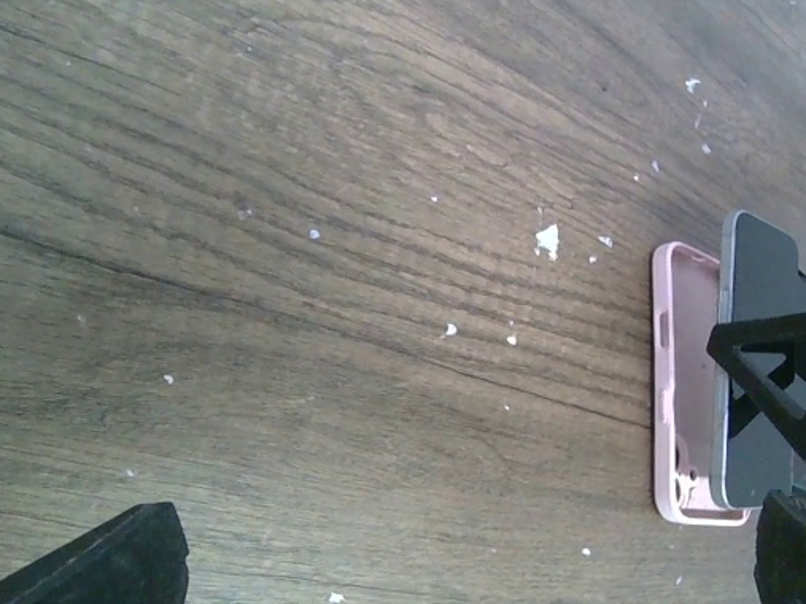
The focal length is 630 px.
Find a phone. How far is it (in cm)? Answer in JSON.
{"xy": [754, 463], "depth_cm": 30.5}
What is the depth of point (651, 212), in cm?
36.2
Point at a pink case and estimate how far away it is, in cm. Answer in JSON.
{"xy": [687, 274], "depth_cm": 37.1}
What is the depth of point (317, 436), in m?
0.219
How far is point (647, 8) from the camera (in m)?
0.404
